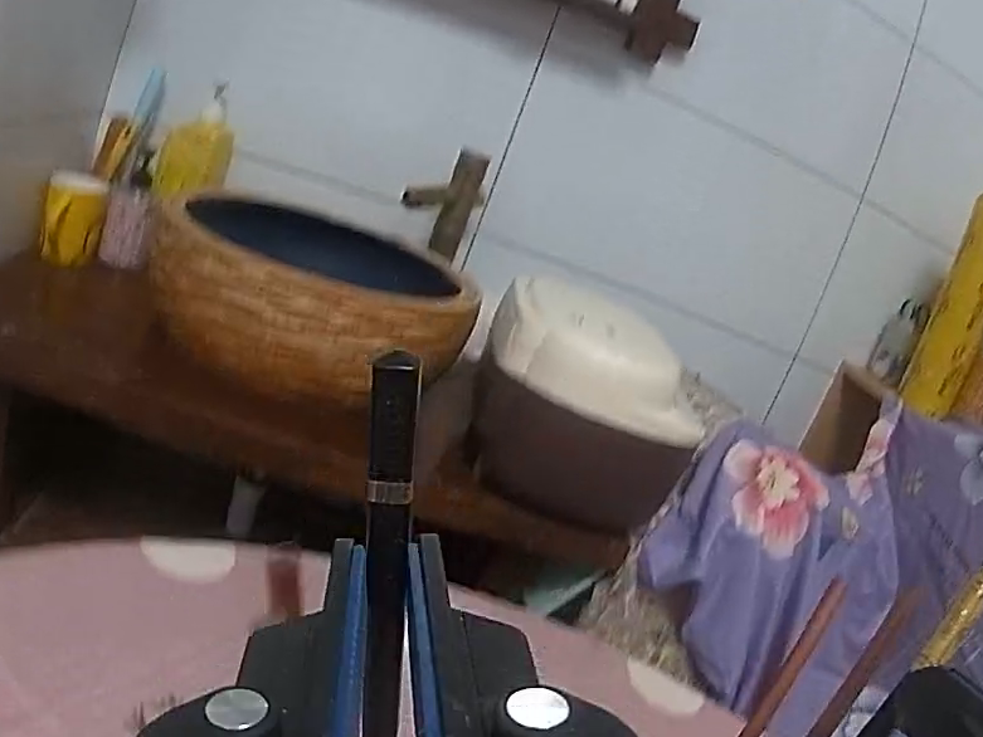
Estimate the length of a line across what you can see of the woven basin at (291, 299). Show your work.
Physical size ≈ 34.0 cm
Opposite edges: (150, 263), (460, 351)
Apparent size = √((460 − 150)² + (351 − 263)²) = 322 px
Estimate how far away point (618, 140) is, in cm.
108.2
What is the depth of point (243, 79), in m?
1.058
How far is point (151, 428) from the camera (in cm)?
72.1
